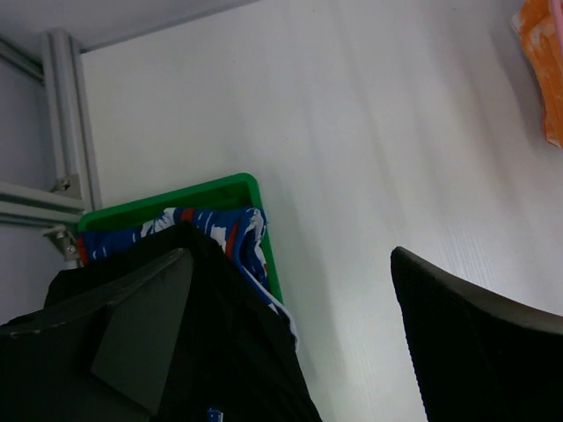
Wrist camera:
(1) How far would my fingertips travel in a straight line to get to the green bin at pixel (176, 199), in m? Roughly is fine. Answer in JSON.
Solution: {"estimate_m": 0.33}
